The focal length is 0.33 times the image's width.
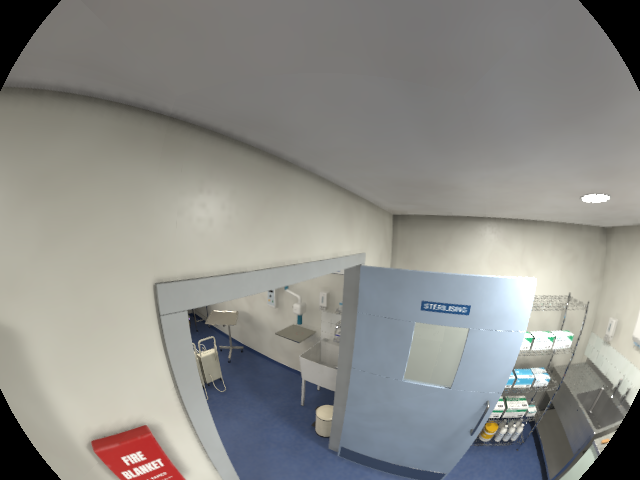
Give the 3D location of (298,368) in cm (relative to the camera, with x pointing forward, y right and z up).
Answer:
(291.8, -33.8, -202.3)

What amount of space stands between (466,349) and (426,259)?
48.26 inches

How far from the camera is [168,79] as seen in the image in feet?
0.715

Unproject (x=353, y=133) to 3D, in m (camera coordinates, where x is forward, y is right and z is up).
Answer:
(0.476, 0.083, 0.263)

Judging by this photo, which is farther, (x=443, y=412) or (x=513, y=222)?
(x=513, y=222)

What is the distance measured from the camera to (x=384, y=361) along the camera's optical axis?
1.205m

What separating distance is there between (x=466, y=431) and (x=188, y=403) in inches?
68.40

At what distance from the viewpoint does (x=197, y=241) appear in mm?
439

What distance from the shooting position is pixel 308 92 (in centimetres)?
31.5

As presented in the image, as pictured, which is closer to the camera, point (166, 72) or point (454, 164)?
point (166, 72)

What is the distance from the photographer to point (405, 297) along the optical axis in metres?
1.154

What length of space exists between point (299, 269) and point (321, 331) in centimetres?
222.9

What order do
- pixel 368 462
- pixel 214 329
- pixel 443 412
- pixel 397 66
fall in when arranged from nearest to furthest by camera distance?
pixel 397 66 < pixel 443 412 < pixel 368 462 < pixel 214 329

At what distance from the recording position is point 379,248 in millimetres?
1780

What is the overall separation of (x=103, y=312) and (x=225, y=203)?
1.287 ft

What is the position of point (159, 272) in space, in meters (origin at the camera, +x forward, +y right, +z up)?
(0.356, -0.338, -0.068)

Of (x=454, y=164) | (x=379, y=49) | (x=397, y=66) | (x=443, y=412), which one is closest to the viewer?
(x=379, y=49)

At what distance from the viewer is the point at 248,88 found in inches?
11.52

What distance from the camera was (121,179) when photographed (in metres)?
0.269

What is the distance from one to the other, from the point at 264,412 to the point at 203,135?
292.1 centimetres

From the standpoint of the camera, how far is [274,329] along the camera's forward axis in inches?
123.95

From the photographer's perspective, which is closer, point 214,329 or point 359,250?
point 359,250

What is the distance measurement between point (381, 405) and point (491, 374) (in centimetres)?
81.0
